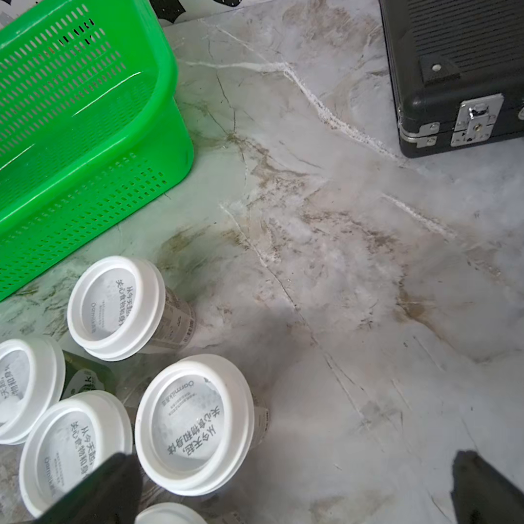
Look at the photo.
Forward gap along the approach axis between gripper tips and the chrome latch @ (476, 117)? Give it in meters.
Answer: About 0.196m.
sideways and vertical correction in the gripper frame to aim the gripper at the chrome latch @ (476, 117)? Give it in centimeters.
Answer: 12.7cm right; 8.1cm up.
